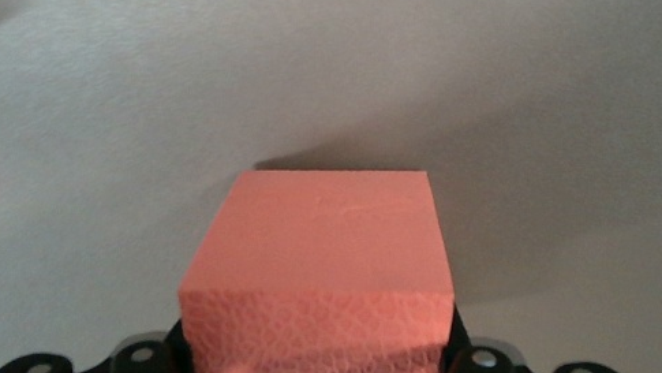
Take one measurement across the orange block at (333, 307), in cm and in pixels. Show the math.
Actual span ≈ 5.9 cm
Opposite edges: (182, 307), (452, 307)
Apparent span = 452 - 182 = 270 px
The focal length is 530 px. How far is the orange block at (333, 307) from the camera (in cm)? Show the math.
Depth = focal length · actual span / apparent span = 530 · 5.9 / 270 = 11.6 cm
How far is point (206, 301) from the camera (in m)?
0.113
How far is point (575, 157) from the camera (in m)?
0.171
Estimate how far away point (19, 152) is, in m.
0.175
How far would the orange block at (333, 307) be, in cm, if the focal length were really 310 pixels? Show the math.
Depth = focal length · actual span / apparent span = 310 · 5.9 / 270 = 6.8 cm
